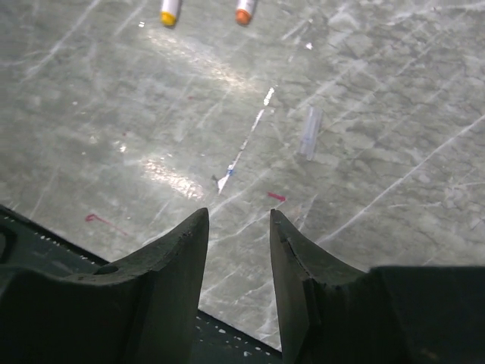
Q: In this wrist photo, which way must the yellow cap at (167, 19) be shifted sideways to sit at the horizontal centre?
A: Right
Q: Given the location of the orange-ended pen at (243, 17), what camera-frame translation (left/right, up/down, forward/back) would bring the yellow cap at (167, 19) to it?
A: Right by 6.2 centimeters, up by 0.0 centimeters, back by 0.3 centimeters
